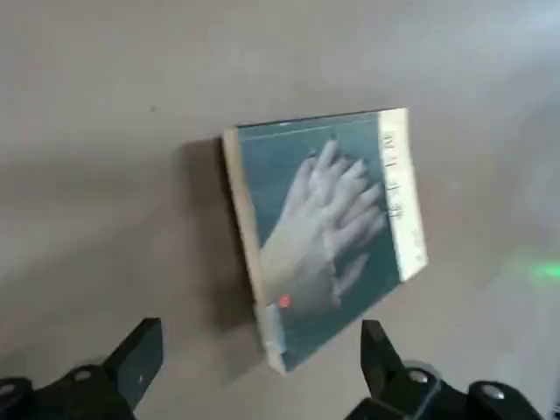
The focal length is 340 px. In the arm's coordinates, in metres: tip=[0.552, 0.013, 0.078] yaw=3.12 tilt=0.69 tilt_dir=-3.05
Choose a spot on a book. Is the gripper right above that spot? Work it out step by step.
Book: pixel (324, 185)
Spot straight below the gripper: (191, 288)
Offset right in the image ≈ 0.093 m
Offset up in the image ≈ 0.067 m
Image right, in the arm's axes = (cos(yaw), sin(yaw)) = (cos(3.12), sin(3.12)) = (-1.000, 0.022)
Image up, in the arm's axes = (-sin(yaw), cos(yaw)) = (-0.022, -1.000)
Move = offset right × image right + offset up × image up = 0.093 × (-1.000, 0.022) + 0.067 × (-0.022, -1.000) = (-0.094, -0.065) m
Target = tip + move = (0.552, 0.013) + (-0.094, -0.065) = (0.458, -0.052) m
Distance to move = √((-0.094)² + (-0.065)²) = 0.114 m
Lined up (within 0.02 m)? 0.114 ≥ 0.02, so no
